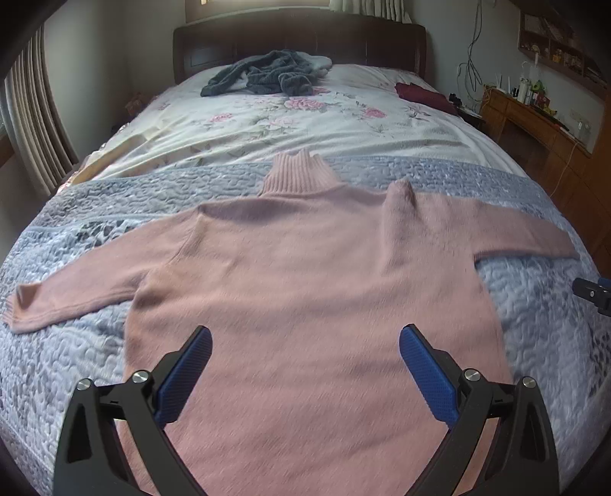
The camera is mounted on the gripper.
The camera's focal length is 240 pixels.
State how much farther from the camera the spot at pixel (322, 62) is than the spot at pixel (273, 239). Report lengths in cm. Roughly is fine.
67 centimeters
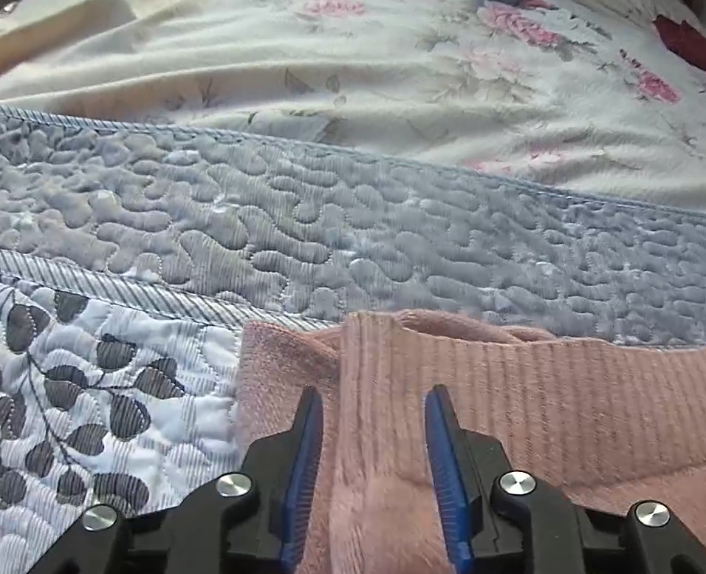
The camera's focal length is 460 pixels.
State how much farther from the camera the spot at pixel (289, 185) is than the spot at pixel (538, 420). Report lengths in cm. Roughly is fine.
11 centimeters
